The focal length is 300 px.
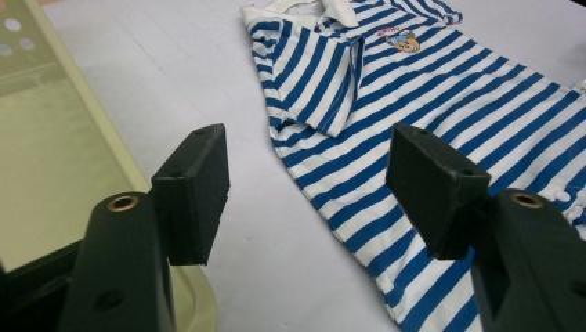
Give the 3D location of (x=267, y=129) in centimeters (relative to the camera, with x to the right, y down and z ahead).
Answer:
(-2.1, -3.0, 24.4)

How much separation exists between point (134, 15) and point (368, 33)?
0.819ft

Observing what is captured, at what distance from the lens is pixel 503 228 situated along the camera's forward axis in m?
0.067

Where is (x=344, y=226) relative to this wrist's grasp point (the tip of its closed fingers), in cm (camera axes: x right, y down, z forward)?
(2.9, 4.3, 8.7)

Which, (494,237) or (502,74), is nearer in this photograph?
(494,237)

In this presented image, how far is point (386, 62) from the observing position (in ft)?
0.974

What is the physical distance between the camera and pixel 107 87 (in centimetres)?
25.3

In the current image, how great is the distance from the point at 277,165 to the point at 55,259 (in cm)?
16.7

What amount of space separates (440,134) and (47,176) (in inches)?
11.43

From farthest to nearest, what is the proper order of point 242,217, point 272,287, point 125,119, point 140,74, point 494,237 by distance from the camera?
point 140,74 → point 125,119 → point 242,217 → point 272,287 → point 494,237

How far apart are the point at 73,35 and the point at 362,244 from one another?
1.064ft

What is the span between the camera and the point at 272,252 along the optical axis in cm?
18.9

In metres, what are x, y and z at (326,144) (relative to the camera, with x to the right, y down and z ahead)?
(0.026, -0.017, 0.234)

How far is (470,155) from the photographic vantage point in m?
0.245

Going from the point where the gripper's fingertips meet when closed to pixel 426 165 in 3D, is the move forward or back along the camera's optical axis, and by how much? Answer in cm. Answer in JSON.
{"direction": "back", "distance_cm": 2.0}

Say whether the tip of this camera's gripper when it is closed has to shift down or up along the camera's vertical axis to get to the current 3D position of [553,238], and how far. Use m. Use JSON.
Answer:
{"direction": "down", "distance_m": 0.019}

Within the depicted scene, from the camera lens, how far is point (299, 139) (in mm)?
234

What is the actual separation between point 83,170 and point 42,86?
9.8cm

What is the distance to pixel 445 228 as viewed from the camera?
8.0cm

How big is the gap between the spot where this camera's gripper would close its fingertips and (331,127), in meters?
0.136

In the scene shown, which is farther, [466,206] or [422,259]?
[422,259]

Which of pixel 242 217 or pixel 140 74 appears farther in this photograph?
pixel 140 74

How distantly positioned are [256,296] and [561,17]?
510 millimetres

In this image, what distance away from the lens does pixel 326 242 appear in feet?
0.642

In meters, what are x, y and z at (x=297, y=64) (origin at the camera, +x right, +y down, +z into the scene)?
(0.004, -0.097, 0.286)

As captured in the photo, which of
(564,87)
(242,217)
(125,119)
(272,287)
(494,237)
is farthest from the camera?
(564,87)

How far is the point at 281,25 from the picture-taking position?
0.289 meters
